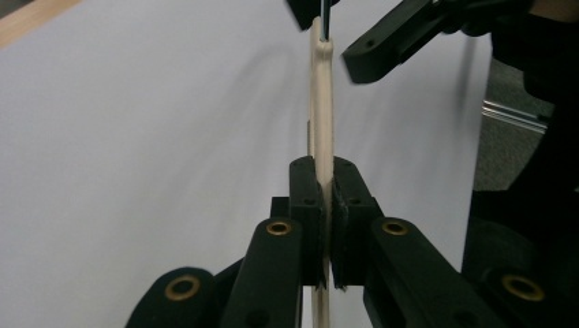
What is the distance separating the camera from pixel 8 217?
219 millimetres

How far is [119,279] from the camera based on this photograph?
19.8cm

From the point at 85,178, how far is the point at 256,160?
5.48 inches

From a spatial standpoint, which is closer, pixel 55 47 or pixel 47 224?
pixel 47 224

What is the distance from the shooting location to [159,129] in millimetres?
269

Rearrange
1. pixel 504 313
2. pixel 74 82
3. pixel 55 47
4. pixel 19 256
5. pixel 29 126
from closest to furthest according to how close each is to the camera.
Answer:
pixel 504 313 < pixel 19 256 < pixel 29 126 < pixel 74 82 < pixel 55 47

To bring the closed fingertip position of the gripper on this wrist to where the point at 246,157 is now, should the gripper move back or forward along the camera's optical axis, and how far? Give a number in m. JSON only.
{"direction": "forward", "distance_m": 0.140}

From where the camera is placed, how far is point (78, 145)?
257 mm

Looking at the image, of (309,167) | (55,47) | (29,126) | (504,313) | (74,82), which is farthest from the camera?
(55,47)

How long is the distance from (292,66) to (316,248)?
0.272m

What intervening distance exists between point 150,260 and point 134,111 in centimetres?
14.8

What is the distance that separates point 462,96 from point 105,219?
34.1cm

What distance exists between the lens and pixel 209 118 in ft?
0.911

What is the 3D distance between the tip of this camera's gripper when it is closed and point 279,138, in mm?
156

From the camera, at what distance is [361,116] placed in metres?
0.282

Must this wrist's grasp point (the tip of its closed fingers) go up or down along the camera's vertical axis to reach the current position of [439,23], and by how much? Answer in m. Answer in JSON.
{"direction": "up", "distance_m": 0.063}

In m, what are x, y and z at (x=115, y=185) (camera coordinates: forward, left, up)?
(0.236, 0.140, -0.017)

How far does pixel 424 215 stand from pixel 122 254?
0.733 ft

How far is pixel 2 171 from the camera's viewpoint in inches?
9.49

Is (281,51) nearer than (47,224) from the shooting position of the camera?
No

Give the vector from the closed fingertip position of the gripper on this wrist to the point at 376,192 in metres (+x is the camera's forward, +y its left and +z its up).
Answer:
(0.125, -0.060, -0.015)

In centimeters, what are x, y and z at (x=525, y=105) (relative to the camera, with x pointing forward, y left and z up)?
(114.4, -91.6, 22.6)

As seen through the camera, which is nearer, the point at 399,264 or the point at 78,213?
the point at 399,264

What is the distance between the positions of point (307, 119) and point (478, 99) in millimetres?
176

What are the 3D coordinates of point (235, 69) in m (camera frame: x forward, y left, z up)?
(0.316, 0.058, 0.101)

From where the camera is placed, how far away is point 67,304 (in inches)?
7.43

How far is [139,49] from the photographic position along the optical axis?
1.083 feet
